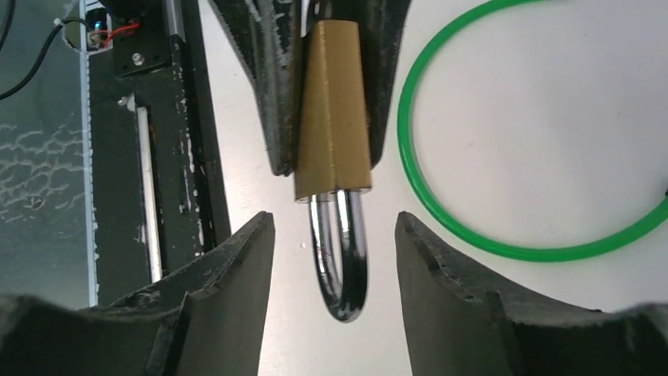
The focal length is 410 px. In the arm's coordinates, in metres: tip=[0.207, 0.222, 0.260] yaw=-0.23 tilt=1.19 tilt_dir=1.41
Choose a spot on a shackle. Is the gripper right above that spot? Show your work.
Shackle: pixel (340, 273)
Where the gripper would land: (335, 219)
Offset right in the image ≈ 0.010 m
Offset up in the image ≈ -0.022 m
Image right, in the arm's axes = (cos(yaw), sin(yaw)) = (cos(-0.23), sin(-0.23)) = (0.974, -0.228)
Image up, in the arm's axes = (-sin(yaw), cos(yaw)) = (0.228, 0.974)
Move = offset right · image right + offset up · image up = 0.010 · (0.974, -0.228) + (-0.022) · (0.228, 0.974) = (0.005, -0.024) m
Goal = tip + move = (0.207, 0.222) + (0.005, -0.024) = (0.212, 0.198) m
Length of the move = √(0.005² + (-0.024)²) = 0.025 m
Lined up (within 0.02 m)? 0.025 ≥ 0.02, so no
